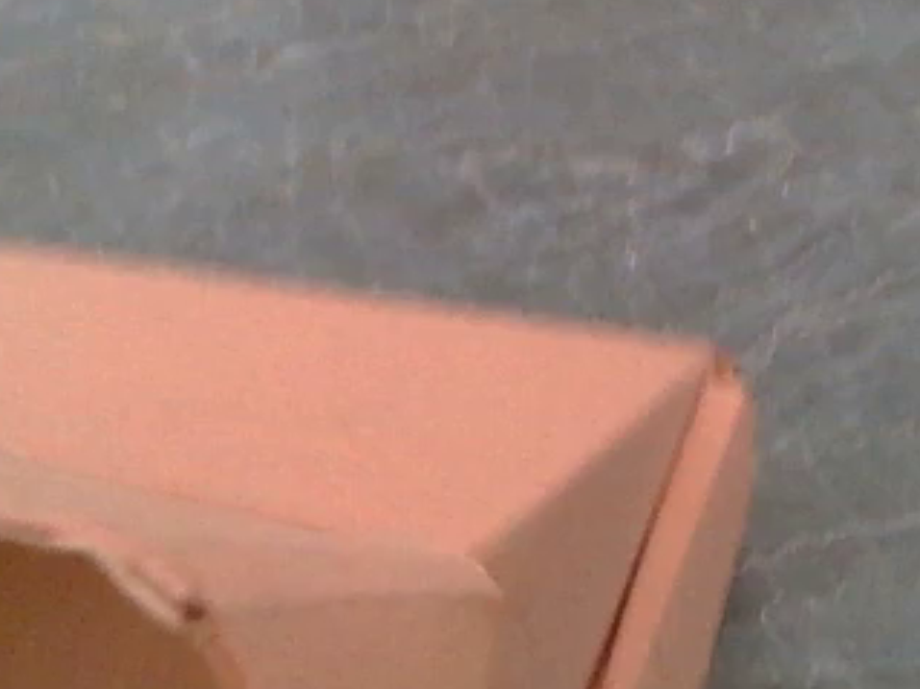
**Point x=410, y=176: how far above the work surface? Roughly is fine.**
0 millimeters

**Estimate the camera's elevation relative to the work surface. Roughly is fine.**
166 millimeters

